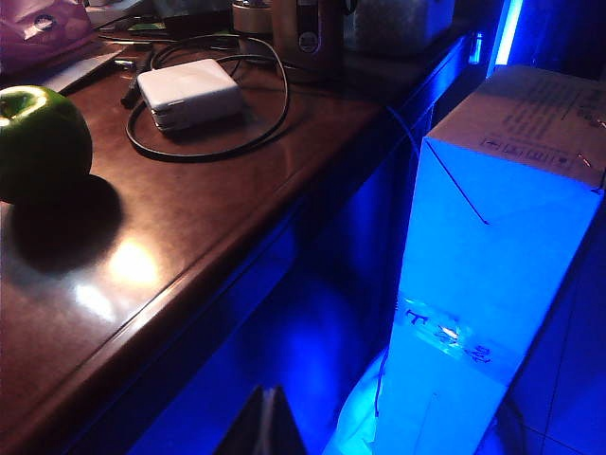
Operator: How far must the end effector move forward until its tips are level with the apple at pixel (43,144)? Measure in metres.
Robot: 0.198 m more.
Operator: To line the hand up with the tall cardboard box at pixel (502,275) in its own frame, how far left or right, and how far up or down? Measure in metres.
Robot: Move the gripper 0.150 m right and 0.119 m down.
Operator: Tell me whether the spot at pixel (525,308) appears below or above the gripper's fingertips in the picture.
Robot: The spot at pixel (525,308) appears above the gripper's fingertips in the picture.
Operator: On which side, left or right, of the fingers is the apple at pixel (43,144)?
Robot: It's left for the apple at pixel (43,144).
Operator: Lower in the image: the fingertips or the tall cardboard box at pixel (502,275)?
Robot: In the image, the fingertips appear lower than the tall cardboard box at pixel (502,275).
